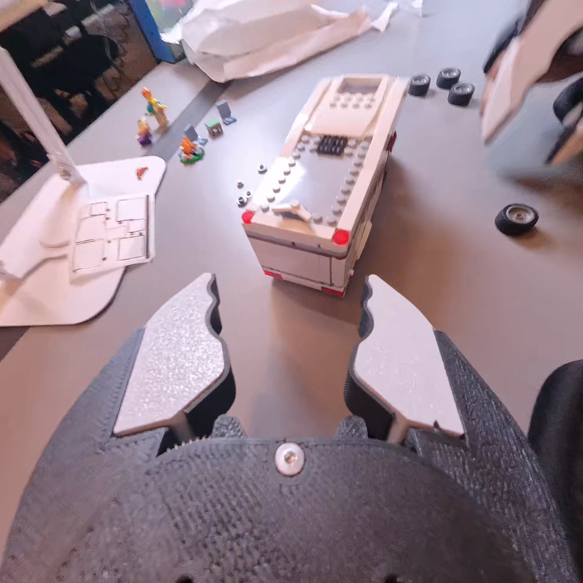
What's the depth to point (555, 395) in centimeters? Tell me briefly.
Point (555, 395) lies at roughly 13.4 centimeters from the camera.

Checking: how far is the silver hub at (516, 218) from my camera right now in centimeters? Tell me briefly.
The camera sees the silver hub at (516, 218) at a depth of 18.7 centimeters.

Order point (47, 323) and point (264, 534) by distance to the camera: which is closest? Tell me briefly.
Checking point (47, 323) against point (264, 534), the one with less depth is point (264, 534).

